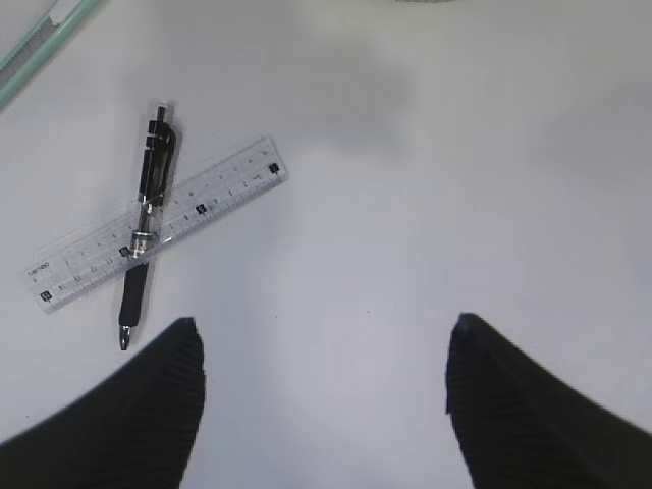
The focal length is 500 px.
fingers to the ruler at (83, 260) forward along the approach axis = 16.1 cm
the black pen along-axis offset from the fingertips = 19.0 cm
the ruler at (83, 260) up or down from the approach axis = down
